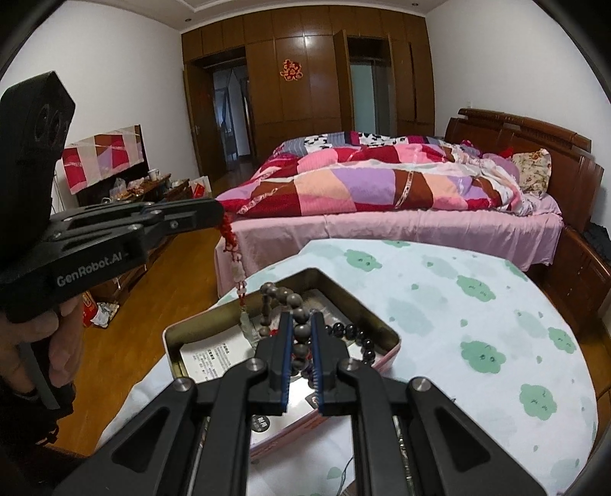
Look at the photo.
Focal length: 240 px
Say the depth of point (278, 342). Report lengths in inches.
3.7 in
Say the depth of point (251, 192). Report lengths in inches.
36.3 in
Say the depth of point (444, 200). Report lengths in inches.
32.9 in
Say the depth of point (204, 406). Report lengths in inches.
2.5 in
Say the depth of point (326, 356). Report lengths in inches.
3.3 in
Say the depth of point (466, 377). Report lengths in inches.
7.1 in
